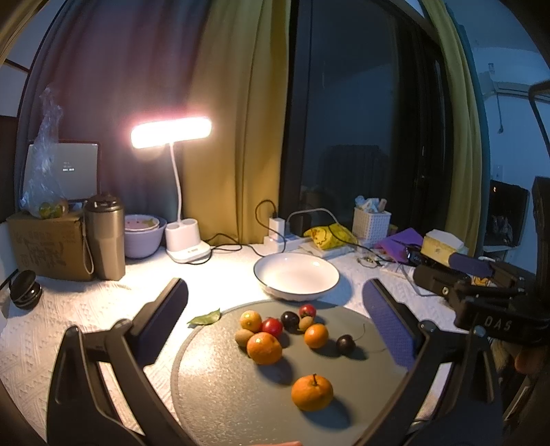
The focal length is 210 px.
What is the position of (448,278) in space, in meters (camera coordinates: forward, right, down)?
(0.111, 0.129, 0.042)

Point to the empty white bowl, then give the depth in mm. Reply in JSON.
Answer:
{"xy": [296, 276], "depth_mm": 445}

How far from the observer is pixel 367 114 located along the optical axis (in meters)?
0.771

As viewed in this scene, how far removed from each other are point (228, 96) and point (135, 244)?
0.407 meters

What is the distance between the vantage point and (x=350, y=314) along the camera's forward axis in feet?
1.064

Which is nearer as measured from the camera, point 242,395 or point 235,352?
point 242,395

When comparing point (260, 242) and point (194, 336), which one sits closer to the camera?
point (194, 336)

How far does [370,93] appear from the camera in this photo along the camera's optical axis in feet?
2.457

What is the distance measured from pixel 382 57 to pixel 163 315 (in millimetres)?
1294

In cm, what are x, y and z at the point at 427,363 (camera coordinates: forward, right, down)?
(4.3, 5.1, 4.8)

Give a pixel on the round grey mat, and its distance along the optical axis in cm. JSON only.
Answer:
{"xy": [223, 384], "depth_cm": 18.3}

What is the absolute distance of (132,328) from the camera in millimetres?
61

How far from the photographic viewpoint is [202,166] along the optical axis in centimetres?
49.8

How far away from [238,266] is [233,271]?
26mm

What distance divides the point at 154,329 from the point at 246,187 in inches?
20.31

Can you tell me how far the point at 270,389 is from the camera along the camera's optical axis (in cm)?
18.3

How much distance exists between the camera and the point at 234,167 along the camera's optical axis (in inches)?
21.07

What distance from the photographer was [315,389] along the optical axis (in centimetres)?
15.4

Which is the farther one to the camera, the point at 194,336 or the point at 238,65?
the point at 238,65
